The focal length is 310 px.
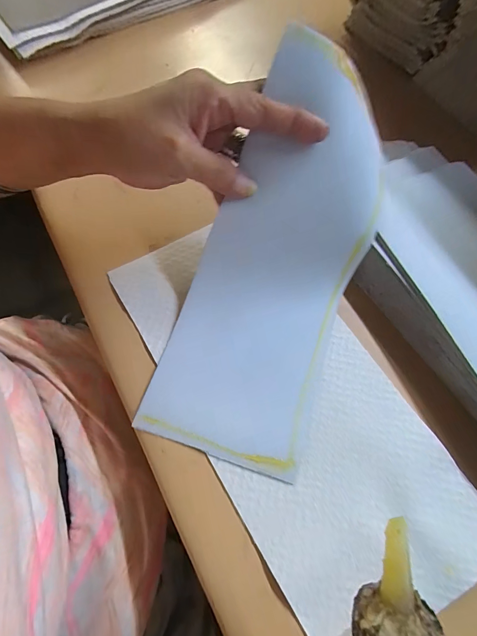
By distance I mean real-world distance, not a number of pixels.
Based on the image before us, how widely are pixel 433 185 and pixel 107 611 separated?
37.1 centimetres

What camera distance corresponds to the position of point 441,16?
280 millimetres

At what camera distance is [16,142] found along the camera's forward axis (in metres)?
0.183

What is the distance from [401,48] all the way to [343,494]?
41.5cm

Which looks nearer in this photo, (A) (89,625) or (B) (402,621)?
(B) (402,621)

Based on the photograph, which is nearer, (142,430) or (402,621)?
(402,621)

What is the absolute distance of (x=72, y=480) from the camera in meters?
0.209

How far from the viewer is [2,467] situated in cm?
15.2

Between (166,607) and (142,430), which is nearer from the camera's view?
(142,430)

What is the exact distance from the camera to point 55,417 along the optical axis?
227mm

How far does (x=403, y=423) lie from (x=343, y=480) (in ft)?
0.181

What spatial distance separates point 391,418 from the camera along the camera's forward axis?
209 millimetres

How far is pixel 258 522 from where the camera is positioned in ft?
0.606

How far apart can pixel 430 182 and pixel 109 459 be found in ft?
1.029

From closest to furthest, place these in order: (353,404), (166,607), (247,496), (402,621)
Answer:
(402,621), (247,496), (353,404), (166,607)

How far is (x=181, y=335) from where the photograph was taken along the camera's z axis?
22.1 cm

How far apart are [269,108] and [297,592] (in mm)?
263

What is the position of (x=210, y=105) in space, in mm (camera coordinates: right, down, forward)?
(-15, -111, 165)

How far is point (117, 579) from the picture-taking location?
0.206 meters

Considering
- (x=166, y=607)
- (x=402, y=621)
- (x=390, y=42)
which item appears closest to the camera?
(x=402, y=621)

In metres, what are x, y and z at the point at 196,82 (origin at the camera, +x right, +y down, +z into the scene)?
(-0.022, -0.123, 0.164)

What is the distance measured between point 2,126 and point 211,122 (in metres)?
0.119

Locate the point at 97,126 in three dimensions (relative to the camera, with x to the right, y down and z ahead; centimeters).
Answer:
(-7.4, -10.0, 16.5)
